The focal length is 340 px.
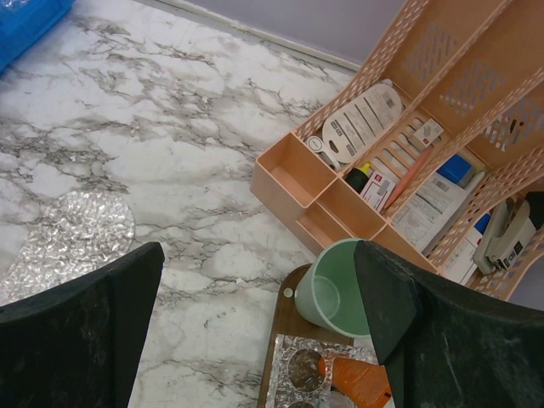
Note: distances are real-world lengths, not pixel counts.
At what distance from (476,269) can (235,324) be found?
1.102 feet

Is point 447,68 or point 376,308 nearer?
point 376,308

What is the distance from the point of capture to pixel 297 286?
412mm

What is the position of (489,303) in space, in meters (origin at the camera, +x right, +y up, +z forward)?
(0.050, -0.023, 0.076)

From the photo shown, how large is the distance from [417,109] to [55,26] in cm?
59.9

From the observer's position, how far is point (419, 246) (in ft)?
1.537

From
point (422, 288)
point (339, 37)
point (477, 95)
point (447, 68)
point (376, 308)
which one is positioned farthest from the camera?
point (339, 37)

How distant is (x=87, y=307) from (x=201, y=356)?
34.4 centimetres

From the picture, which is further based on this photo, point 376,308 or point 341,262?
point 341,262

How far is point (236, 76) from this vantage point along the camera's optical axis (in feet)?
1.778

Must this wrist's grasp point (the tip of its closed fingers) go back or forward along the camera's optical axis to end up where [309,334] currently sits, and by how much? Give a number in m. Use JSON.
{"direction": "forward", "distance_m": 0.244}

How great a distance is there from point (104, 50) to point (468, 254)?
618mm

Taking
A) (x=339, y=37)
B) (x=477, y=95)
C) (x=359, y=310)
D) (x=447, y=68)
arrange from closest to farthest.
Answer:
(x=359, y=310)
(x=447, y=68)
(x=477, y=95)
(x=339, y=37)

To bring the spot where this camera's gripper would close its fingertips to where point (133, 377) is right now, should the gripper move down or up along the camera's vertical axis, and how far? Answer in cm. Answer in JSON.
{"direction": "down", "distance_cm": 4.2}

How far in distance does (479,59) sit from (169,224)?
0.468m

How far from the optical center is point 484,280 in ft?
1.475

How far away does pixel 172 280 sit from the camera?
417mm

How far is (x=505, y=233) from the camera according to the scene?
452 millimetres

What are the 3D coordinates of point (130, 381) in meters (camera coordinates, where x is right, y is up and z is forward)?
(-0.049, -0.060, 0.113)

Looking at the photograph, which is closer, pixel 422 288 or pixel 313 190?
pixel 422 288

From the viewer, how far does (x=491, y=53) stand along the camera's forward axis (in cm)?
42.8

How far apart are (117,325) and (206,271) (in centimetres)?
33.0

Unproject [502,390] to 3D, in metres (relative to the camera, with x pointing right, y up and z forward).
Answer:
(0.042, -0.034, 0.061)

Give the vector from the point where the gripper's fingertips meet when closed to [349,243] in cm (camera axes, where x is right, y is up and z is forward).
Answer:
(7.8, -1.7, 16.2)

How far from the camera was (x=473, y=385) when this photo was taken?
67 mm

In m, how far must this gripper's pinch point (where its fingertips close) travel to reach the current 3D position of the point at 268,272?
0.299

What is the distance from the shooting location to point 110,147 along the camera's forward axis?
1.524ft
